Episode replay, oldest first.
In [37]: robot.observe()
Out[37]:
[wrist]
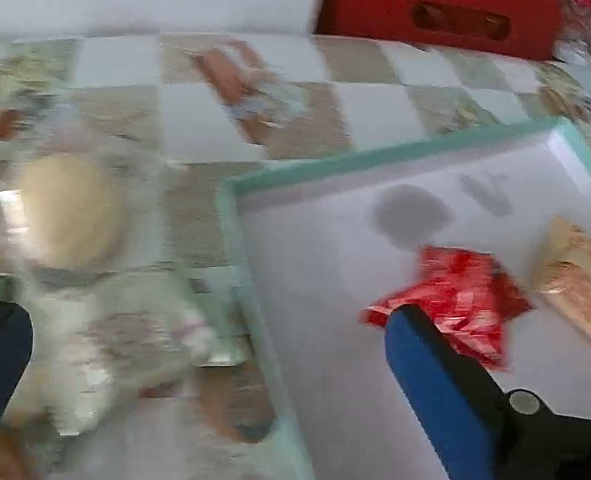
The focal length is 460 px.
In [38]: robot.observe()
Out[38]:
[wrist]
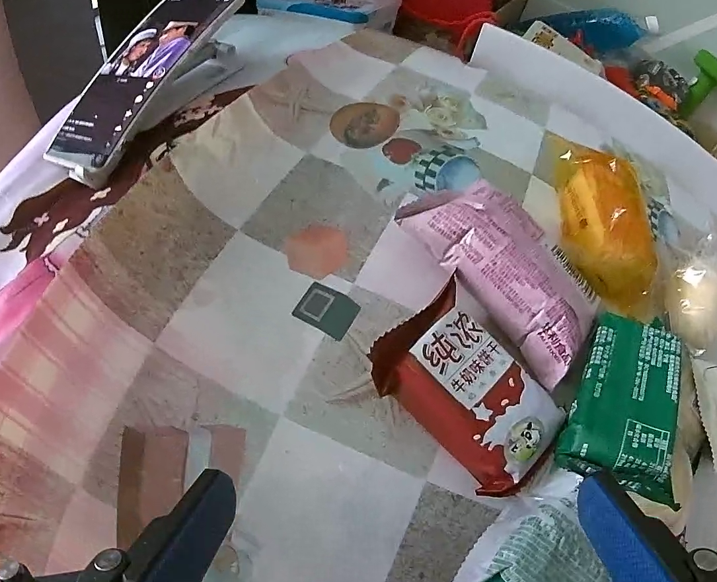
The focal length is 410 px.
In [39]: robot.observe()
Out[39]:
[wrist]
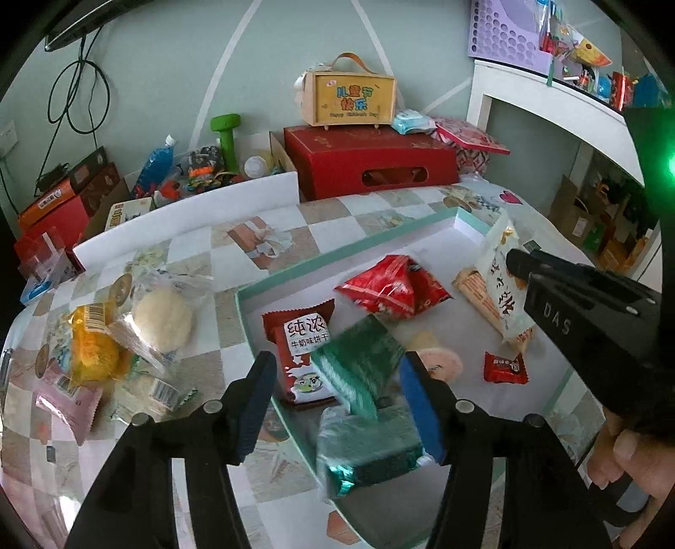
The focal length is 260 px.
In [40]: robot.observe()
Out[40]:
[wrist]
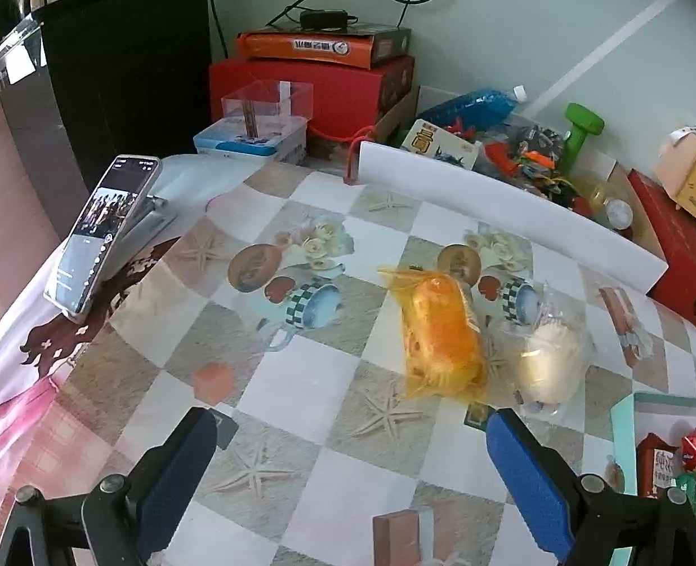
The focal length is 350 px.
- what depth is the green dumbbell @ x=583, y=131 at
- Approx. 446 millimeters
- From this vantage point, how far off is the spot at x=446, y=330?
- Approx. 200 millimeters
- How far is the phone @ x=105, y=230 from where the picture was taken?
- Approx. 255 millimeters
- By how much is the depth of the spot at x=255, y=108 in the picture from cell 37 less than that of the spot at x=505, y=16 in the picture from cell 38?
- 101 millimeters
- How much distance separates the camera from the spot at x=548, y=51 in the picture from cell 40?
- Approx. 421 millimeters
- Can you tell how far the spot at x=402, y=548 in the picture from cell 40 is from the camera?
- Approx. 151 millimeters
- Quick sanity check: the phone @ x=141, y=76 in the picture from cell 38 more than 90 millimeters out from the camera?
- Yes
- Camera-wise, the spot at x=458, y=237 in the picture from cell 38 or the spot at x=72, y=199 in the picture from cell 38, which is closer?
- The spot at x=458, y=237 in the picture from cell 38
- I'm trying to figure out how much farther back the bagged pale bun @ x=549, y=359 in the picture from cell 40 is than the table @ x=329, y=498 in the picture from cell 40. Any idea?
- Approx. 26 millimeters
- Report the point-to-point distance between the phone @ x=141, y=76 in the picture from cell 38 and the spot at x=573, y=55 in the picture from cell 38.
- Approx. 443 millimeters
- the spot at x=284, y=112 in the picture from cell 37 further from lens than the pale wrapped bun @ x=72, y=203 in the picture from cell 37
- Yes
